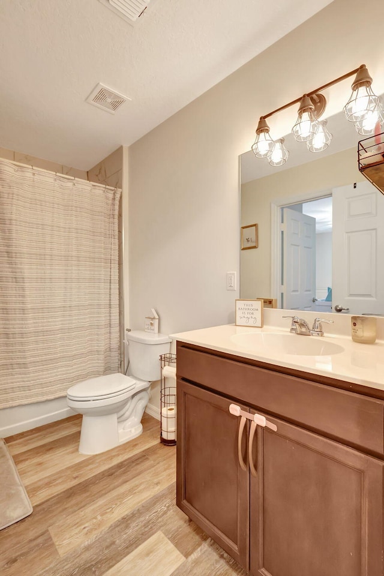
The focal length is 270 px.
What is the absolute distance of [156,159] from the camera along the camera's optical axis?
2.22 m

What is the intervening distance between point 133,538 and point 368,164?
186 centimetres

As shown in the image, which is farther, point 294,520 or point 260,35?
point 260,35

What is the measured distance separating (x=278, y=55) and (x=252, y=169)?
22.3 inches

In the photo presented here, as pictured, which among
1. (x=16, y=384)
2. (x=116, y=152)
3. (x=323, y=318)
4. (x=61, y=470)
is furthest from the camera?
(x=116, y=152)

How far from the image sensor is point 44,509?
136 centimetres

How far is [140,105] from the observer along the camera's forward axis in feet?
6.39

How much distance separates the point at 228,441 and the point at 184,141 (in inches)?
74.6

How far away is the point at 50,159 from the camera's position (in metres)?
2.77

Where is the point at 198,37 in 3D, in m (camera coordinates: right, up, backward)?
(0.03, 1.30, -1.42)

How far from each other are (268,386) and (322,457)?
0.74 ft

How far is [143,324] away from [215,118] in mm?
1646

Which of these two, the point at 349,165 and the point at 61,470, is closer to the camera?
the point at 349,165

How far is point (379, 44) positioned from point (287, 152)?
49 centimetres

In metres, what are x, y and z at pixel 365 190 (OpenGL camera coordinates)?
(0.73, 0.41, -1.15)

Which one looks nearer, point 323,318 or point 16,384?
point 323,318

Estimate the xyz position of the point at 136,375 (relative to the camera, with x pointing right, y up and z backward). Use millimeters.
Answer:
(-437, -687, -2156)

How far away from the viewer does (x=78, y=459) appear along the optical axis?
1.75 meters

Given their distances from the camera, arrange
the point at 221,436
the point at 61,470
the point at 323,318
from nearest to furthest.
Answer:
the point at 221,436 → the point at 323,318 → the point at 61,470

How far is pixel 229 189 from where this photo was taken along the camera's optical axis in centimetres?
167

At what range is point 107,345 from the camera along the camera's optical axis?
8.16ft

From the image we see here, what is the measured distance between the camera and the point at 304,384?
2.58 feet

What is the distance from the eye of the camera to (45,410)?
2.23 metres
